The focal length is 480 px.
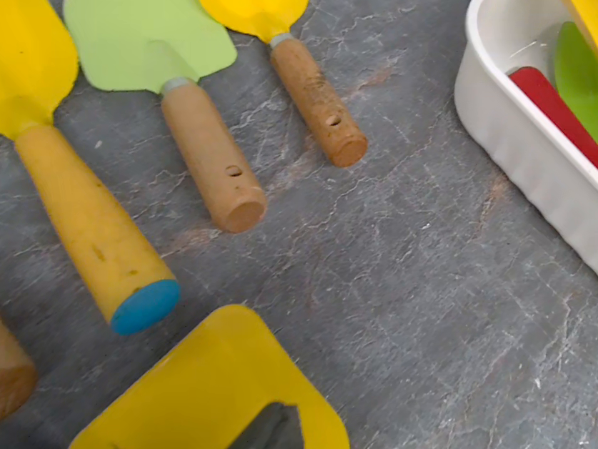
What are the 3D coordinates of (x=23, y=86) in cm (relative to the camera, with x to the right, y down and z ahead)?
(-12.6, -6.5, 27.5)

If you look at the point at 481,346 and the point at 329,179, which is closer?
the point at 481,346

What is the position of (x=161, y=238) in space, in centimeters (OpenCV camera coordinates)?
(-5.8, 0.4, 25.1)

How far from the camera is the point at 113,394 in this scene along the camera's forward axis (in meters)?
0.23

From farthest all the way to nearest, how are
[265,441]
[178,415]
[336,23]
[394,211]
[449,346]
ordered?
[336,23], [394,211], [449,346], [178,415], [265,441]

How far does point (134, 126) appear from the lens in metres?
0.27

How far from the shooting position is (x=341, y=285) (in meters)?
0.24

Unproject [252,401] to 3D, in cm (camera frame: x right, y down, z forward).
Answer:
(-1.4, 6.2, 20.8)

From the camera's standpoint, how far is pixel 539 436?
0.22 meters

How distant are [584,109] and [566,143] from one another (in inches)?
4.22

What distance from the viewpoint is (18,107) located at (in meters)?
0.27

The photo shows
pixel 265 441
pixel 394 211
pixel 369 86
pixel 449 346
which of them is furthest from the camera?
pixel 369 86

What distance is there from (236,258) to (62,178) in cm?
7.6

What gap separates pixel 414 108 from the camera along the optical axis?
289mm

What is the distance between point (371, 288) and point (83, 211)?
0.406 feet

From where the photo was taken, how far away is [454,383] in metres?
0.23

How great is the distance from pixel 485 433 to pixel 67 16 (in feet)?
0.94

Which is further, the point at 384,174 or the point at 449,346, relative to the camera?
the point at 384,174

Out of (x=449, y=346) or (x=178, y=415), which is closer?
(x=178, y=415)

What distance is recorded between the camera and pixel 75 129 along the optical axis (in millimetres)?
272

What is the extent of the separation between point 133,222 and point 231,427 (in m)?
0.09

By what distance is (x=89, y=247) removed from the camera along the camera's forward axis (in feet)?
0.71

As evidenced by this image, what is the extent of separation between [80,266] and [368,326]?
0.387ft
